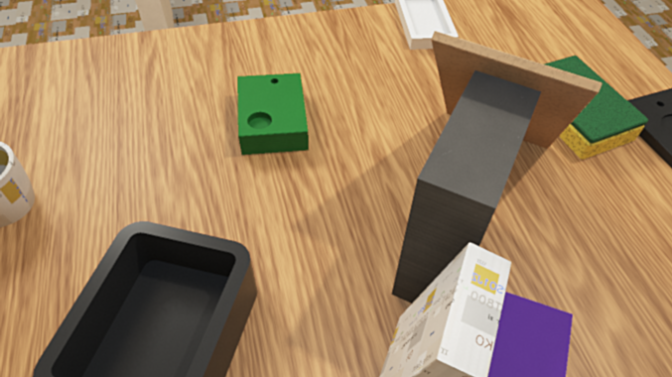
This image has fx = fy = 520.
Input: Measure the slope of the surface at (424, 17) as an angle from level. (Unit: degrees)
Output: About 0°.
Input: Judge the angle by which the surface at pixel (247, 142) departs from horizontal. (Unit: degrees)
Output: About 90°.
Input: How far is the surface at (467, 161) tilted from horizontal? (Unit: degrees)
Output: About 0°.
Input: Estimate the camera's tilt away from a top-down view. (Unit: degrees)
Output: About 39°.
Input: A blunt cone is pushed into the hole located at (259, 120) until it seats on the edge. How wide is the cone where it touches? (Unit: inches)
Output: About 0.8 inches.
